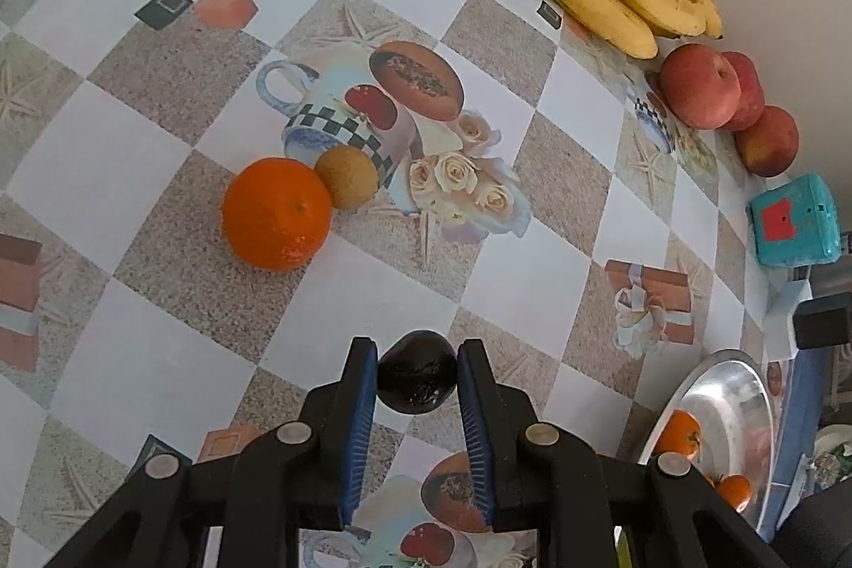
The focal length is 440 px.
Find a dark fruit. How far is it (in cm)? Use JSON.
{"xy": [418, 368], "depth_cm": 11.8}
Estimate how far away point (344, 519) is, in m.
0.064
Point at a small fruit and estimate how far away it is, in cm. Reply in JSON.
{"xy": [679, 436], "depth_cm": 20.0}
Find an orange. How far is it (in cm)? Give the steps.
Pixel: (275, 207)
Edges: (276, 158), (276, 270)
Span in the image = 270 - 158 = 112 px
True span ~ 3.8 cm
Distance = focal length * true span / span in the image = 440 * 3.8 / 112 = 14.9 cm
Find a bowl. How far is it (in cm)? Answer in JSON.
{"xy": [723, 394], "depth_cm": 25.3}
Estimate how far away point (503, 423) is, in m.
0.080
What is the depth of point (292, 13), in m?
0.193
